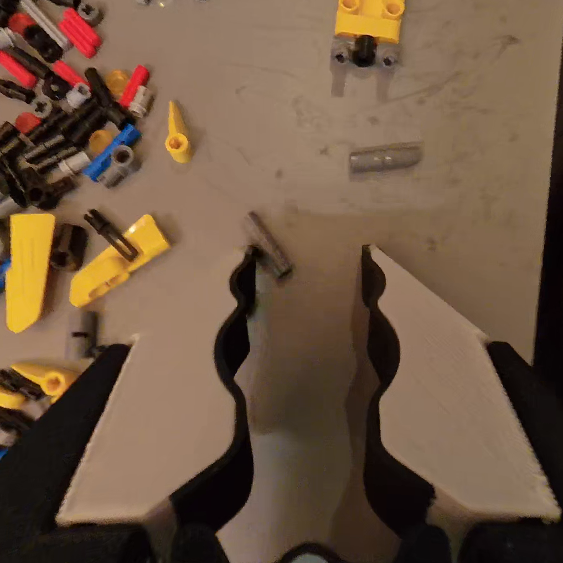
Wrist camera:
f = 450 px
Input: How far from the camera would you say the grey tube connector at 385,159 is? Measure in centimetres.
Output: 15.3 centimetres
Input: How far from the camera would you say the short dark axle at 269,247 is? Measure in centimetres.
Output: 15.3 centimetres
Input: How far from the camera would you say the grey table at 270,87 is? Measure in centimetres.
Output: 16.7 centimetres
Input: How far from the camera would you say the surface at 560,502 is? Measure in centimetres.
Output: 6.0 centimetres
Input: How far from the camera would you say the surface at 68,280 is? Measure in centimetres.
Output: 16.0 centimetres
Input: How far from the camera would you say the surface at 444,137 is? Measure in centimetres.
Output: 16.0 centimetres
